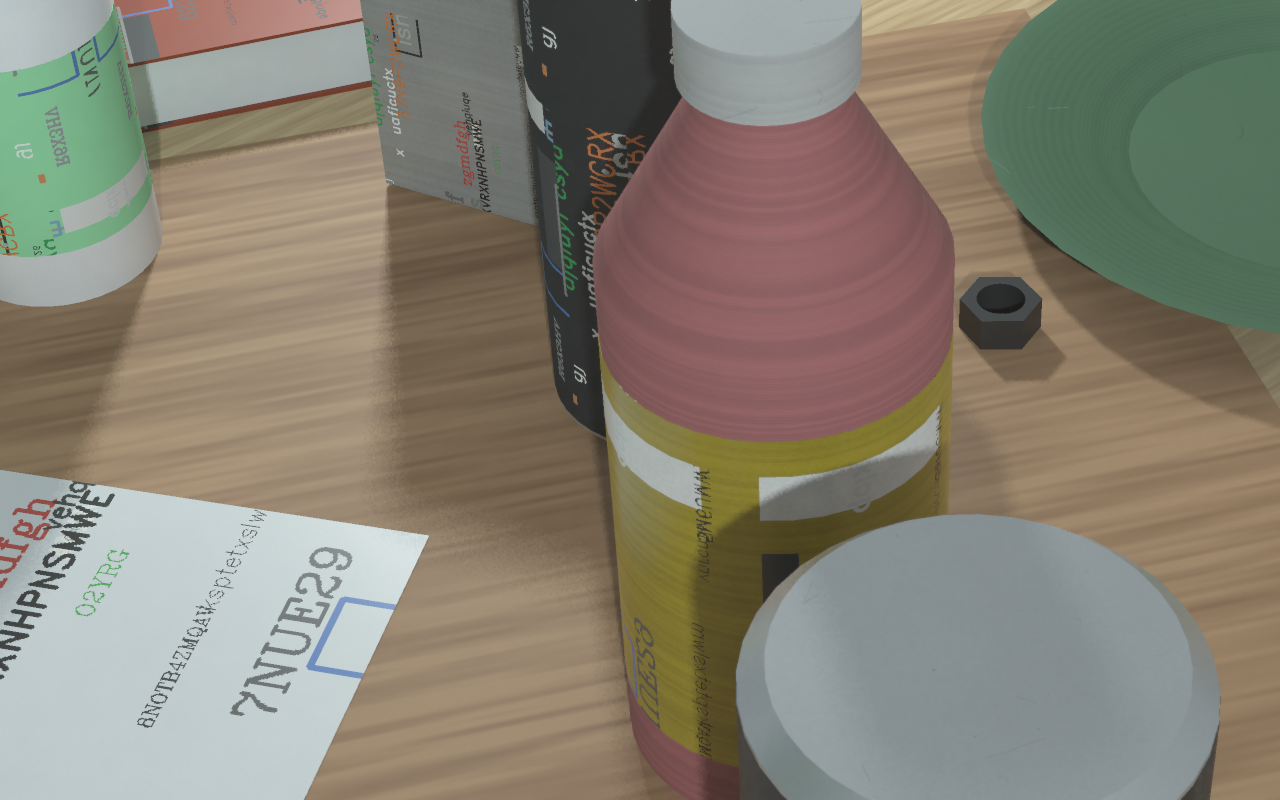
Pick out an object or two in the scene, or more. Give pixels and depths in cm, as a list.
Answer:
- bottle (760, 355): 42.8 cm

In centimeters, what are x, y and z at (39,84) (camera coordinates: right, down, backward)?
(-13.4, -7.0, -59.5)

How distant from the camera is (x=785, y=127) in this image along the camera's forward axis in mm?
419

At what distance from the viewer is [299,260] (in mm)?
642

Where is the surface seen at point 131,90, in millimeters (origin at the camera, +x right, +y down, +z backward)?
(-119, -72, -624)

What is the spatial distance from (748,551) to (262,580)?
142mm

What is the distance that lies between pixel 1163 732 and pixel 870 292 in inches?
4.07

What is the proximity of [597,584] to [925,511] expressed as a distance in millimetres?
106

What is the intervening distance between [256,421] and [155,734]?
3.70 inches

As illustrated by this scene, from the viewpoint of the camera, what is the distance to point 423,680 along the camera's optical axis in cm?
53.5

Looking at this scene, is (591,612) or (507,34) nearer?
(591,612)

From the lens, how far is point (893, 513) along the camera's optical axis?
0.458 metres

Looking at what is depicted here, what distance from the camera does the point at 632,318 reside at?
0.438 metres

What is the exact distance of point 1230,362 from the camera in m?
0.595

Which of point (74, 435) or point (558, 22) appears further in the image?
point (74, 435)

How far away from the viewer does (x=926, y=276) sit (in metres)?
0.437

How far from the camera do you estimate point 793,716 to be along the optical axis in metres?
0.358

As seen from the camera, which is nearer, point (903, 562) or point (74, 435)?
point (903, 562)
